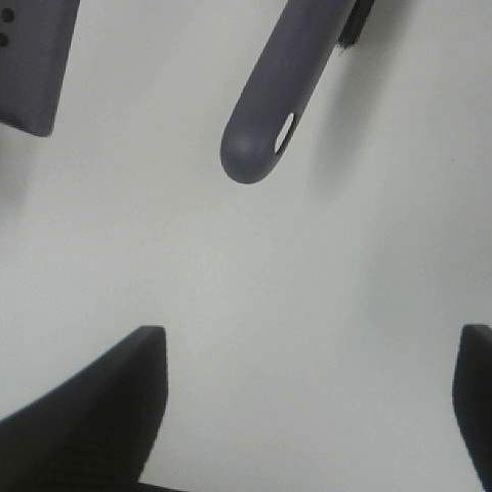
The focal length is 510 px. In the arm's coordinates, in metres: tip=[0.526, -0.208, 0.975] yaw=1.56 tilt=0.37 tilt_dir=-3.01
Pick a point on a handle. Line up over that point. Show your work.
Handle: pixel (288, 69)
Going straight down, the gripper lands at: (320, 273)
Offset right in the image: about -0.015 m
Offset up in the image: about 0.105 m
Image right, in the arm's axes = (cos(yaw), sin(yaw)) = (cos(1.56), sin(1.56)) = (0.011, 1.000)
Image up, in the arm's axes = (-sin(yaw), cos(yaw)) = (-1.000, 0.011)
Move = offset right * image right + offset up * image up = -0.015 * (0.011, 1.000) + 0.105 * (-1.000, 0.011) = (-0.105, -0.014) m
Goal = tip + move = (0.526, -0.208) + (-0.105, -0.014) = (0.421, -0.222) m
Length of the move = sqrt((-0.105)^2 + (-0.014)^2) = 0.106 m
Lined up before moving (within 0.02 m)? 0.106 >= 0.02, so no
